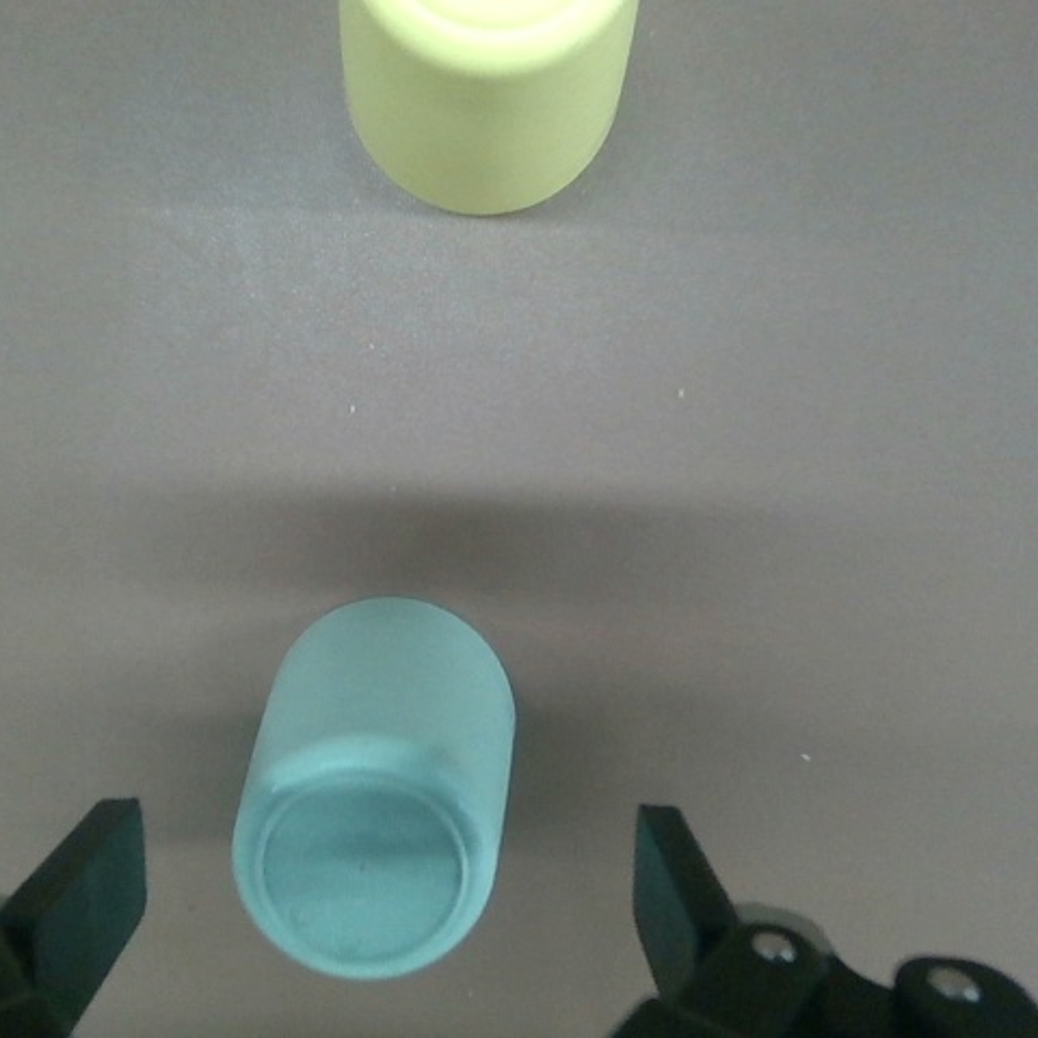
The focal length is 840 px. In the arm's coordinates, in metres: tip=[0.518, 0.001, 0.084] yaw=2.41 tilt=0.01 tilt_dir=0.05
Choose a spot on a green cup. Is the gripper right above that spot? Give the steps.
Green cup: at (377, 822)
Where the gripper would land: (400, 807)
Error right in the image ~ -0.005 m
Error up in the image ~ -0.003 m
Image right, in the arm's axes = (cos(yaw), sin(yaw)) = (cos(2.41), sin(2.41)) = (-0.744, 0.668)
Image up, in the arm's axes = (-sin(yaw), cos(yaw)) = (-0.668, -0.744)
Move = error right * image right + error up * image up = -0.005 * (-0.744, 0.668) + (-0.003) * (-0.668, -0.744) = (0.006, -0.001) m
New position = tip + move = (0.518, 0.001) + (0.006, -0.001) = (0.524, 0.000) m
Distance to move = sqrt(0.006**2 + (-0.001)**2) = 0.006 m
Lined up (within 0.02 m)? 0.006 < 0.02, so yes
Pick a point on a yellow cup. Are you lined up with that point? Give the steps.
Yellow cup: at (487, 98)
Where the gripper would land: (400, 807)
Error right in the image ~ 0.019 m
Error up in the image ~ 0.142 m
Image right, in the arm's axes = (cos(yaw), sin(yaw)) = (cos(2.41), sin(2.41)) = (-0.744, 0.668)
Image up, in the arm's axes = (-sin(yaw), cos(yaw)) = (-0.668, -0.744)
Move = error right * image right + error up * image up = 0.019 * (-0.744, 0.668) + 0.142 * (-0.668, -0.744) = (-0.109, -0.093) m
New position = tip + move = (0.518, 0.001) + (-0.109, -0.093) = (0.409, -0.092) m
Distance to move = sqrt((-0.109)**2 + (-0.093)**2) = 0.143 m
Lined up (within 0.02 m)? 0.143 >= 0.02, so no
